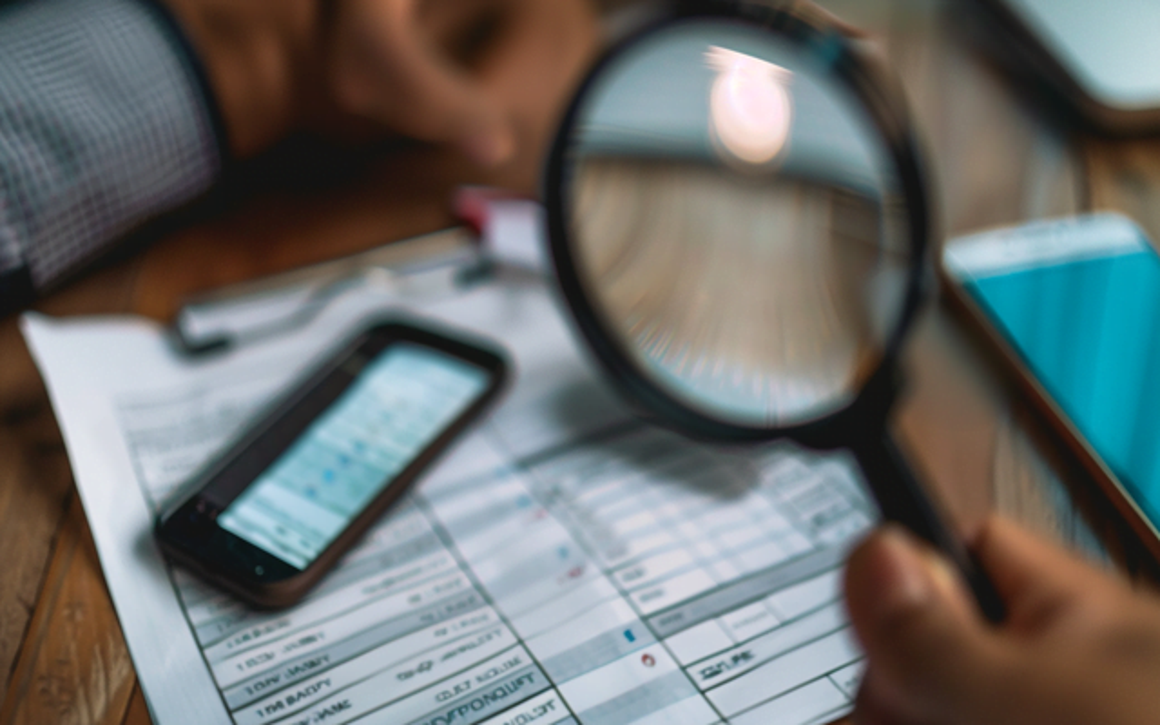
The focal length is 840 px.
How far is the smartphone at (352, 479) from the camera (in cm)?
38.1
